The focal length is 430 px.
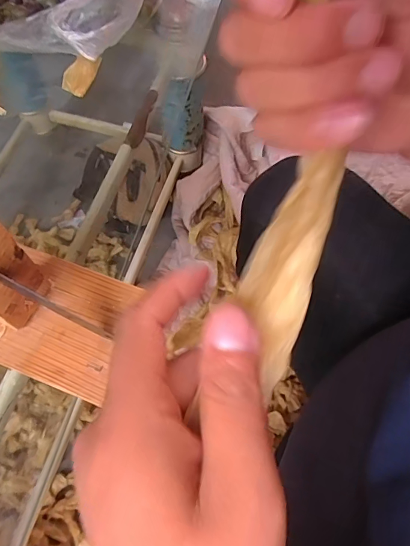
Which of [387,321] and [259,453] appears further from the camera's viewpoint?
[387,321]

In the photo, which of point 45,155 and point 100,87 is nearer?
point 100,87

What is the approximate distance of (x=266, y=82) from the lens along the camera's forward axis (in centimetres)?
14.7

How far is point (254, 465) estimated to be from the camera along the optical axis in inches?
5.25

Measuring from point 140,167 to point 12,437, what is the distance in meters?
0.510

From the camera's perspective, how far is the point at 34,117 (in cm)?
84.6

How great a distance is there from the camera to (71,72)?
44.4cm

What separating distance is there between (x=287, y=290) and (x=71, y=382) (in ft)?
0.634

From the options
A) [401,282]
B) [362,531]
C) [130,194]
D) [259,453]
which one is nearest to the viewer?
[259,453]

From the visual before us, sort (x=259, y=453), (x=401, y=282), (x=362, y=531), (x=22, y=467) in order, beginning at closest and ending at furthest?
(x=259, y=453)
(x=362, y=531)
(x=401, y=282)
(x=22, y=467)

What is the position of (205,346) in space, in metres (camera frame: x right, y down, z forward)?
(0.000, 0.024, 0.145)

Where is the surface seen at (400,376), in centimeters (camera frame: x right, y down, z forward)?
(10.3, 5.4, 23.7)

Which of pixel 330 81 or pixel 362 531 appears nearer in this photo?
pixel 330 81

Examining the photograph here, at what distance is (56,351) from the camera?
0.990 ft

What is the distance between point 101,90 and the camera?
0.825 m

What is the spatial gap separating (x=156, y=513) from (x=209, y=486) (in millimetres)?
17

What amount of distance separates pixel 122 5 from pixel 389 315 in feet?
1.329

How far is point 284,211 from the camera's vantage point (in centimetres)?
15.2

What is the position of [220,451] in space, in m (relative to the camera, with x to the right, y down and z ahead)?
(0.004, 0.055, 0.135)

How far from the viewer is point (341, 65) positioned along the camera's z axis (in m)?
0.136

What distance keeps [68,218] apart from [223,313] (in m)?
0.804

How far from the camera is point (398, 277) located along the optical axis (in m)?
0.373
